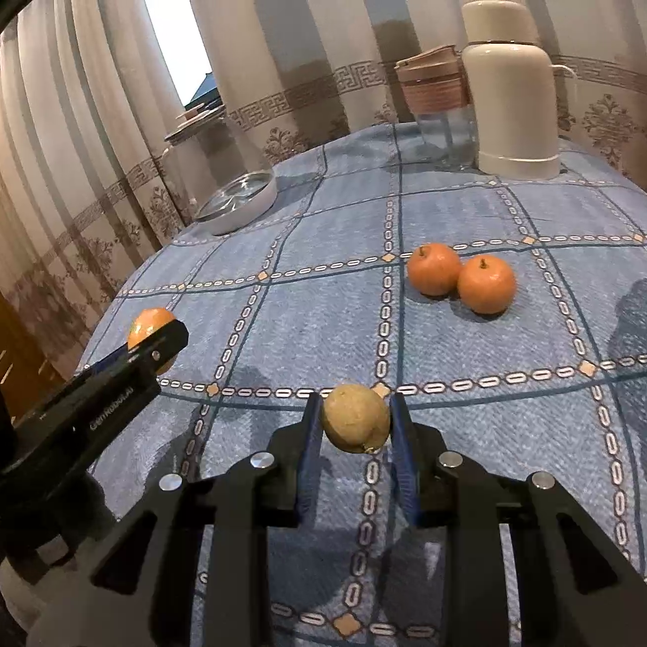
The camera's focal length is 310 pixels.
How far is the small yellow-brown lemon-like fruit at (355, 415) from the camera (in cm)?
11.5
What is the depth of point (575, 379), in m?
0.138
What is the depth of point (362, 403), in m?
0.109
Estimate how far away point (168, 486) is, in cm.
6.0
